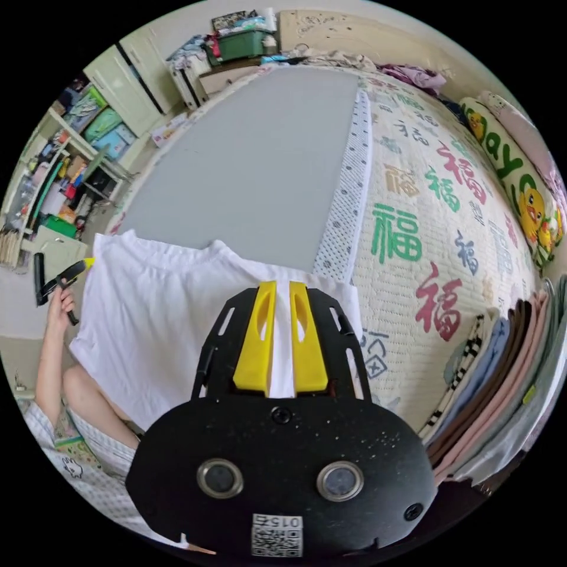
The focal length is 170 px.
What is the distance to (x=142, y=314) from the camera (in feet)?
0.791

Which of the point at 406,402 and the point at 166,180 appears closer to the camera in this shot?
the point at 406,402

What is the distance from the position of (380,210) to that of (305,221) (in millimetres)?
150

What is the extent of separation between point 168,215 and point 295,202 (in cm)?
26.7

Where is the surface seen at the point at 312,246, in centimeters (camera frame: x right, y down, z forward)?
(4.0, -6.9, 25.5)

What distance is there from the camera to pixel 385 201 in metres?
0.266

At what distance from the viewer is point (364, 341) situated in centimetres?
23.8

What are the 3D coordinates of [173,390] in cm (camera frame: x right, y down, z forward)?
(-18.7, 16.4, 21.1)

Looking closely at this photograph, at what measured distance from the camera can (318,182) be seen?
271 millimetres

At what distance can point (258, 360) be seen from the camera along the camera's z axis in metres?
0.068

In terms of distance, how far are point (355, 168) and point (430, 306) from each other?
0.305m

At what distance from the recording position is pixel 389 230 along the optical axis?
0.846 feet

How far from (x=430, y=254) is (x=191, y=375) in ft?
1.538

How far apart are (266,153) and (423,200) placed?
1.168 feet

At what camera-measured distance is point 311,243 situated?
25.6 cm

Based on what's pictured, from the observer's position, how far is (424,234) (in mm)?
249

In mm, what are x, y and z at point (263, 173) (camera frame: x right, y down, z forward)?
(-46, -228, 282)

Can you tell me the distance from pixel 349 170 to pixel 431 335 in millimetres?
349

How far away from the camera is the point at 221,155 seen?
0.302 meters

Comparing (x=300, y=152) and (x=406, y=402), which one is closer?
(x=406, y=402)
